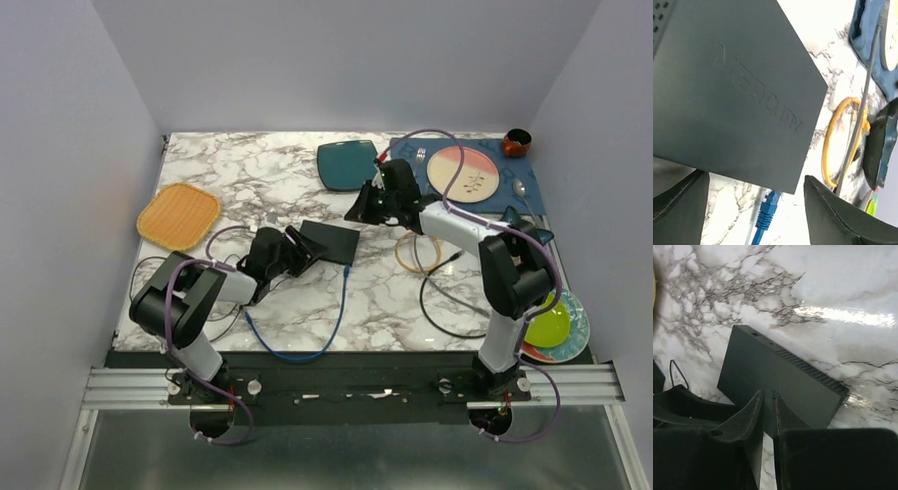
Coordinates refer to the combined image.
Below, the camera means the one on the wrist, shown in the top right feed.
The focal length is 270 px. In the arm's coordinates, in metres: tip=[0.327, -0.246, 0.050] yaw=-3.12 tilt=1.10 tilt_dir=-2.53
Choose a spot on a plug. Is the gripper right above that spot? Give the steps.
Plug: pixel (768, 211)
Spot straight below the gripper: (742, 176)
Error right in the image ≈ 0.046 m
Error up in the image ≈ -0.055 m
Image right, in the arm's axes = (cos(yaw), sin(yaw)) = (cos(-3.12), sin(-3.12)) = (-1.000, -0.022)
Image up, in the arm's axes = (-sin(yaw), cos(yaw)) = (0.022, -1.000)
Move = error right * image right + error up * image up = 0.046 * (-1.000, -0.022) + (-0.055) * (0.022, -1.000) = (-0.047, 0.054) m
Goal = tip + move = (0.327, -0.246) + (-0.047, 0.054) = (0.280, -0.192) m
Distance to move = sqrt((-0.047)^2 + 0.054^2) = 0.072 m
Lined up (within 0.02 m)? 0.072 >= 0.02, so no
